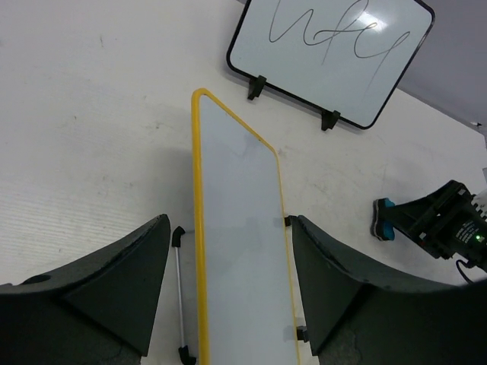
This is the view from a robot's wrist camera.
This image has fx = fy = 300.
The side of the gripper that the whiteboard seen at (337, 55) is on is the right.
Counting only the direction the gripper points, the whiteboard seen at (337, 55) is ahead of the jaw tips by 0.380 metres.
